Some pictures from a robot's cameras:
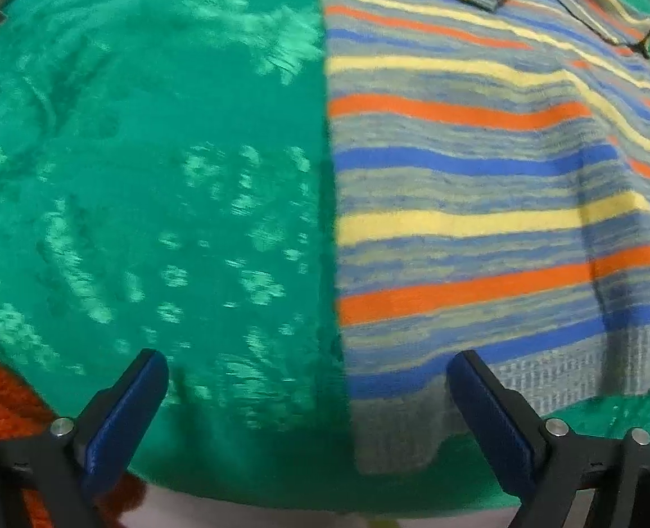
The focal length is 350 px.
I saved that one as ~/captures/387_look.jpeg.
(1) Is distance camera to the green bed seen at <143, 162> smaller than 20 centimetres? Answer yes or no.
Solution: yes
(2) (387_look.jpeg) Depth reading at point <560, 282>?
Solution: 11.5 centimetres
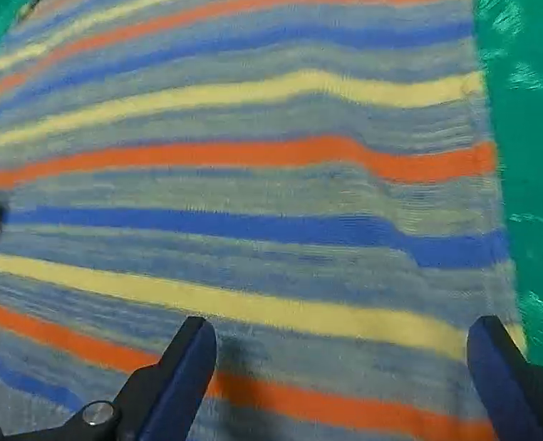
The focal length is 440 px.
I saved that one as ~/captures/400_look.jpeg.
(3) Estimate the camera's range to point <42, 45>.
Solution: 26.9 centimetres
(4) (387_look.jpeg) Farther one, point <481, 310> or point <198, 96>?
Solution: point <198, 96>
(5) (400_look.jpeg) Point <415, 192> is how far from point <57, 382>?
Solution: 15.1 centimetres
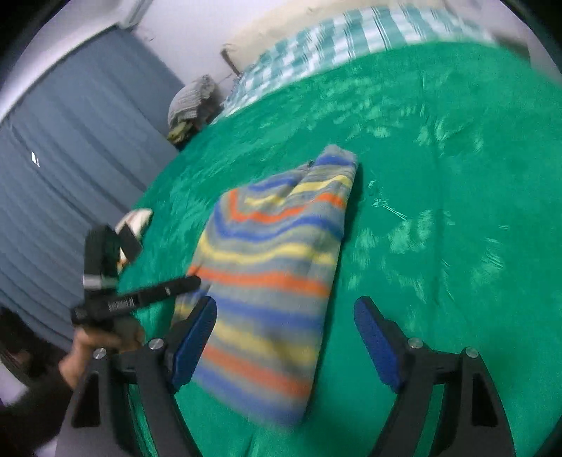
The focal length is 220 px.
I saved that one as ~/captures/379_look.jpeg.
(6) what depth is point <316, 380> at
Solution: 12.0 centimetres
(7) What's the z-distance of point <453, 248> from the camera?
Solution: 11.1 centimetres
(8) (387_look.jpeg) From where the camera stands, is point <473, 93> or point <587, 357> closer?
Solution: point <587, 357>
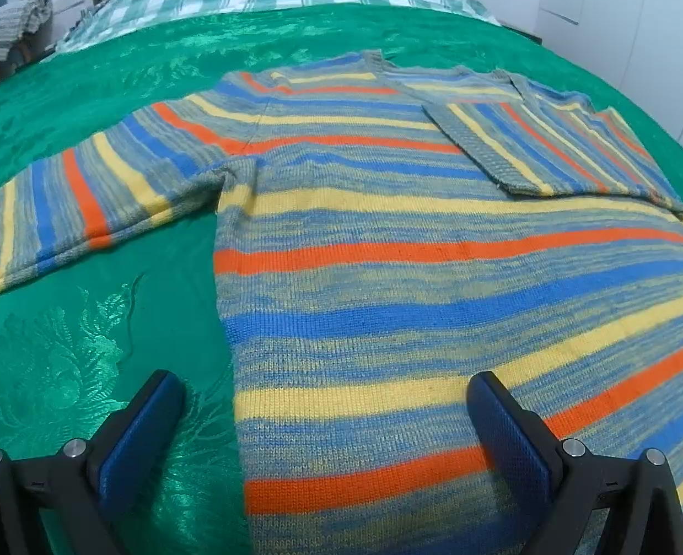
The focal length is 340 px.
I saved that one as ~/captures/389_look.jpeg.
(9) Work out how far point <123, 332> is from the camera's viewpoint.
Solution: 9.7 centimetres
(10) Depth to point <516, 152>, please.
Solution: 18.5 centimetres
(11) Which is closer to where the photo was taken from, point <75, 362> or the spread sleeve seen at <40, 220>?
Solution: point <75, 362>
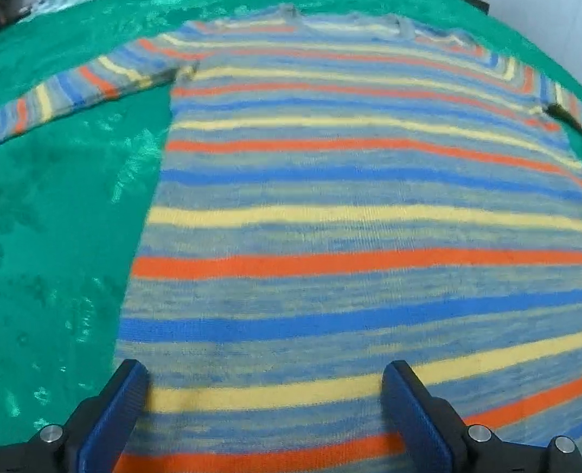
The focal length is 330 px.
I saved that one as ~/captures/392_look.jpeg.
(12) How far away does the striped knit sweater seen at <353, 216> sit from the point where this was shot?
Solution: 15.8 centimetres
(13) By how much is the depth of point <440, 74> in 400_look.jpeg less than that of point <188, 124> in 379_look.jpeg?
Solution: 166.9 centimetres
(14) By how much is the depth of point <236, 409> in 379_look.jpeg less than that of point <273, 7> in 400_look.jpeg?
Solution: 5.2 centimetres
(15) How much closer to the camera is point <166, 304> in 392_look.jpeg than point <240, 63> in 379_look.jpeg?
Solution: 115.5 centimetres
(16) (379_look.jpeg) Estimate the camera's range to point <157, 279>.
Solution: 33.7 centimetres
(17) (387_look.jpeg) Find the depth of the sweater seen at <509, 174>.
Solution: 12.7 centimetres
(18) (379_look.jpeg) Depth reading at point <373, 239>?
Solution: 15.4 centimetres
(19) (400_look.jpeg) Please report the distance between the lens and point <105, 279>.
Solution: 15.8 centimetres
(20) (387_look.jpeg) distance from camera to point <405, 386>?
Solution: 10.3 centimetres
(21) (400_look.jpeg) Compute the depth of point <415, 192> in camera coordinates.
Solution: 12.6 centimetres
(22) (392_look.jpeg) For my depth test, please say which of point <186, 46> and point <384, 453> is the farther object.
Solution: point <186, 46>
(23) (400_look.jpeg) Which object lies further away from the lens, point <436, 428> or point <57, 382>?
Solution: point <57, 382>
